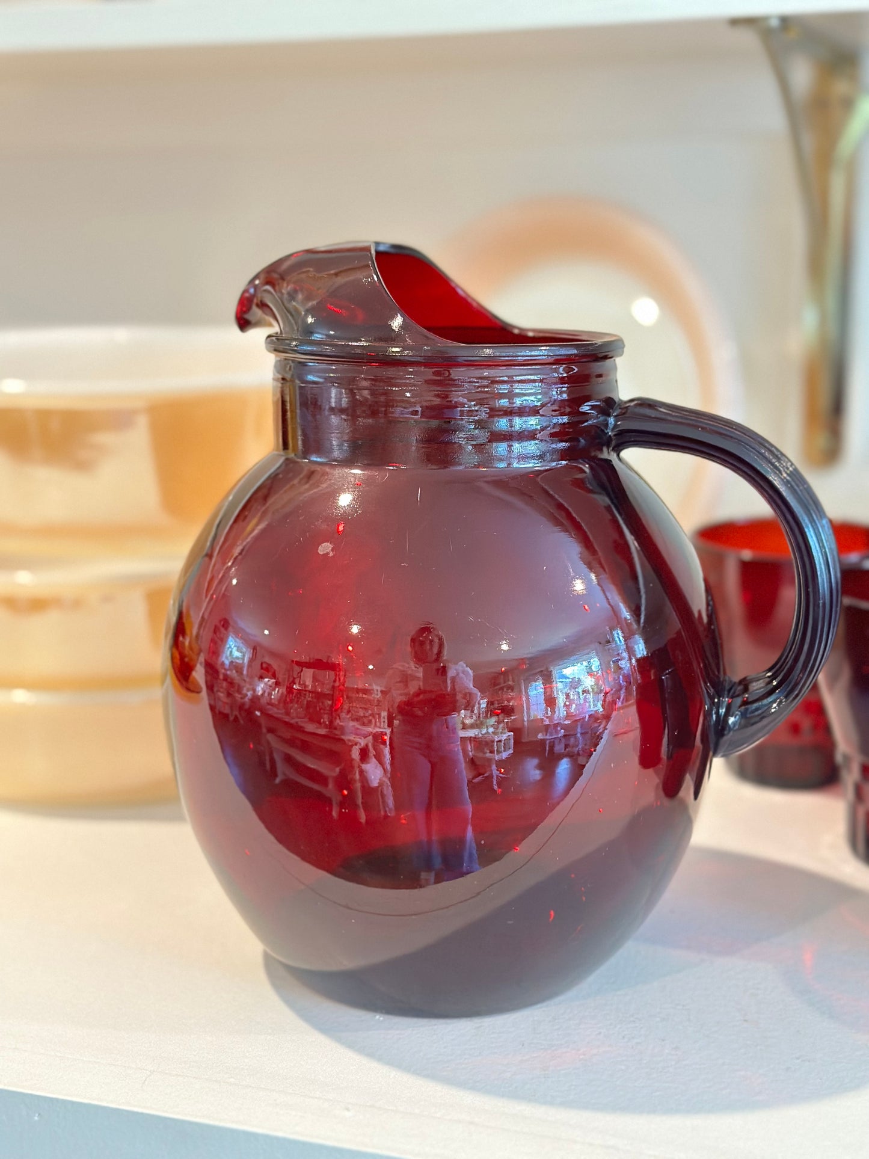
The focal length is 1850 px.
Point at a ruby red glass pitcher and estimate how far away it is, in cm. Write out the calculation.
Position in the image: (461, 643)
Endpoints: (456, 290), (456, 1008)
Apparent span = 1008 − 290 = 718 px
Real span ≈ 20.4 cm
Distance from the camera = focal length × real span / apparent span = 1850 × 20.4 / 718 = 52.6 cm
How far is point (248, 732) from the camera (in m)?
0.52
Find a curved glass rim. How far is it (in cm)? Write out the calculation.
Position in the image: (460, 351)
Endpoints: (269, 351), (623, 348)
Apparent span = √((623 − 269)² + (351 − 348)²) = 354 px
Real span ≈ 10.0 cm
Distance from the camera = focal length × real span / apparent span = 1850 × 10.0 / 354 = 52.3 cm
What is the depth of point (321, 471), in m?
0.54
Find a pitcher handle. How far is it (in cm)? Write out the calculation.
Position in the image: (804, 541)
Endpoints: (711, 416), (797, 701)
Apparent span = √((797 − 711)² + (701 − 416)²) = 298 px
Real span ≈ 8.7 cm
Distance from the camera = focal length × real span / apparent span = 1850 × 8.7 / 298 = 54.0 cm
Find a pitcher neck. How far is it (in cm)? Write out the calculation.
Position in the image: (444, 412)
Endpoints: (277, 412), (611, 412)
Apparent span = 611 − 277 = 334 px
Real span ≈ 9.5 cm
Distance from the camera = focal length × real span / apparent span = 1850 × 9.5 / 334 = 52.6 cm
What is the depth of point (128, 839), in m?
0.69
